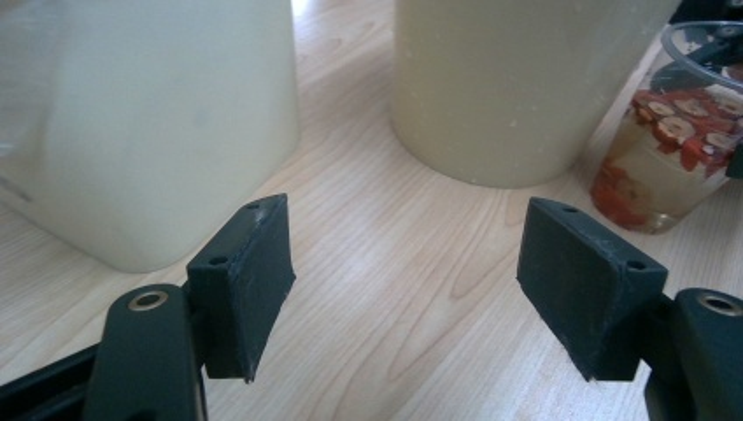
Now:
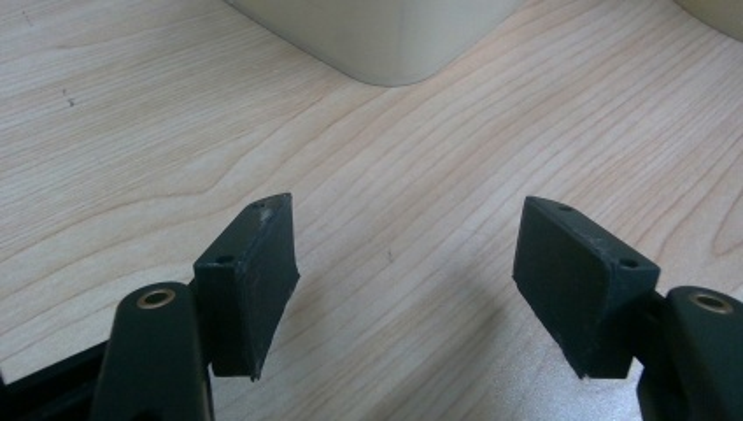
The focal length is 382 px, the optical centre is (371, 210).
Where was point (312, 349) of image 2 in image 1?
out of view
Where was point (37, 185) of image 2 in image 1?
out of view
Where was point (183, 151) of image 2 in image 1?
out of view
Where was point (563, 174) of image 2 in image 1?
[283, 331]
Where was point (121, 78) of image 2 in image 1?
out of view
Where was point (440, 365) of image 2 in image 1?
out of view
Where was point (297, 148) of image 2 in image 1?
[49, 355]
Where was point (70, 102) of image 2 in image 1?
out of view
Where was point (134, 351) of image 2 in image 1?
on the gripper
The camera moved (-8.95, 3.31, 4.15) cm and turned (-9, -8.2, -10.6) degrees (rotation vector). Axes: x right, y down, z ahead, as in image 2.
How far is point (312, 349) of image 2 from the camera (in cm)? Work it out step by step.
Match in image 1: out of view, so can't triangulate
Estimated depth ≈ 10.5 cm
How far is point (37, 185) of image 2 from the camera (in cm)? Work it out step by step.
Match in image 1: out of view, so can't triangulate
Estimated depth ≈ 13.2 cm
